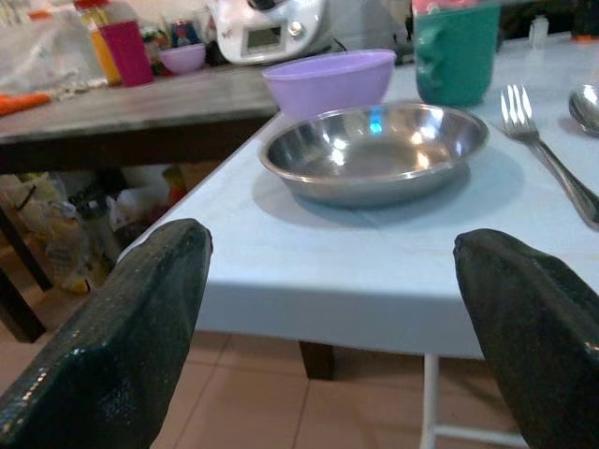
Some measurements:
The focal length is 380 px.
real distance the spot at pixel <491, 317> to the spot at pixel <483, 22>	36 centimetres
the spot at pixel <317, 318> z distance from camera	19 centimetres
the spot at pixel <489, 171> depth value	26 centimetres
